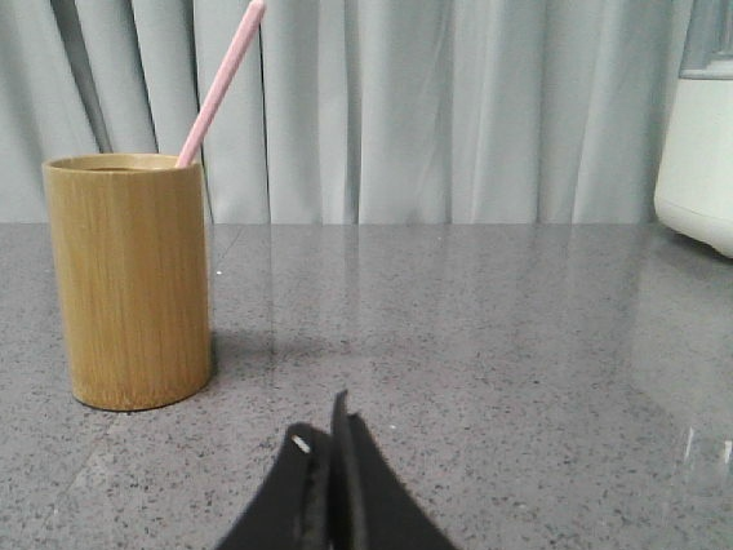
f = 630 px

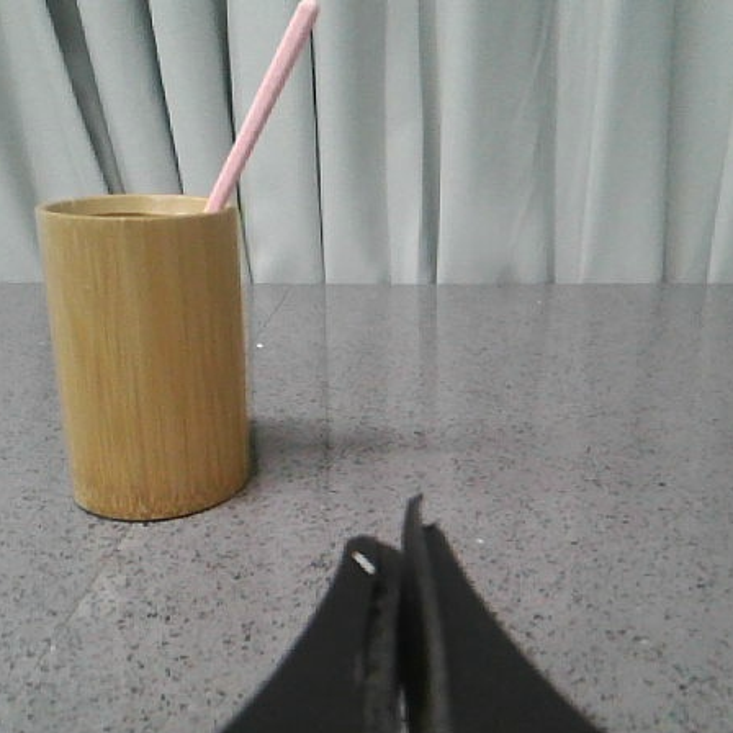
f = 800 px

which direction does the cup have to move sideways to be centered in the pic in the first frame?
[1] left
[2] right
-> 2
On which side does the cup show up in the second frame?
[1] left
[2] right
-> 1
